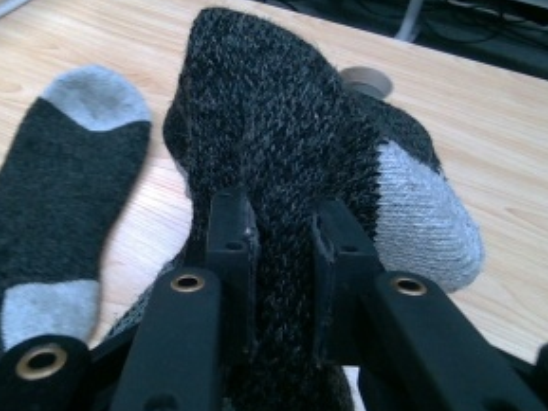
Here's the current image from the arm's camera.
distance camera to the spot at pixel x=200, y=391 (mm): 49
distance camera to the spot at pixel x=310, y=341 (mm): 89
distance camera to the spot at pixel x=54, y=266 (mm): 231
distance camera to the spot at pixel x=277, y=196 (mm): 96
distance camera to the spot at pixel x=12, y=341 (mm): 205
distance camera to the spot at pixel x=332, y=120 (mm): 104
